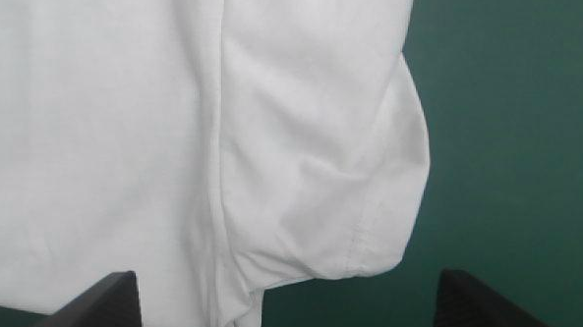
To point the jaws dead-on at the T-shirt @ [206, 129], how much should they move horizontally and vertically in the gripper's frame? Round it.
=> 3 centimeters to the left, 2 centimeters up
Report fingertip-to-hemmed sleeve range. Round it.
=> Roughly 12 centimeters
What depth would a depth sensor at the camera report for the T-shirt? Round it.
=> Roughly 22 centimeters
